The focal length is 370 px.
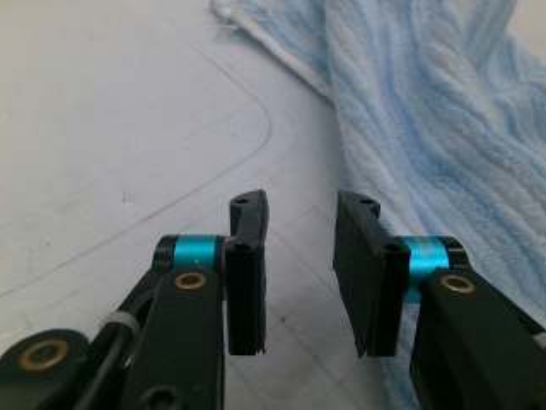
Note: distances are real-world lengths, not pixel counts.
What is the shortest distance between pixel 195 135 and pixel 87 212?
54 millimetres

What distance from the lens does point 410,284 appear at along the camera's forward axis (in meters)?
0.076

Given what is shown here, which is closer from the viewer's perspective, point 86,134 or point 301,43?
point 86,134

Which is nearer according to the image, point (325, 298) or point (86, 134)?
point (325, 298)

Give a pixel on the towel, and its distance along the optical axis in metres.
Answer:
(482,135), 0.142 metres

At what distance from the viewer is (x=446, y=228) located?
13.0 cm

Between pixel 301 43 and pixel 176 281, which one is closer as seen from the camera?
pixel 176 281

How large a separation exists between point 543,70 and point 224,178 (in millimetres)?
163

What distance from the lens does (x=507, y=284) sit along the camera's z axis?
112mm

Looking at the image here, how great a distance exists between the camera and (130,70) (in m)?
0.178

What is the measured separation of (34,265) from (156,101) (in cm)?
8.7

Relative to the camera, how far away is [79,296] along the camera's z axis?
0.361 ft

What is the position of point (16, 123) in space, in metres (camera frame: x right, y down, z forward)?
(-0.105, -0.033, 0.148)

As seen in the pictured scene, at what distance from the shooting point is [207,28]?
0.210m

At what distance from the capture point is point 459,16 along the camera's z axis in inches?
6.80

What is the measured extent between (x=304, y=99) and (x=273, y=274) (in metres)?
0.096

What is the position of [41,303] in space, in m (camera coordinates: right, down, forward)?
(-0.069, 0.029, 0.107)

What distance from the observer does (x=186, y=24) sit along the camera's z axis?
8.27 inches
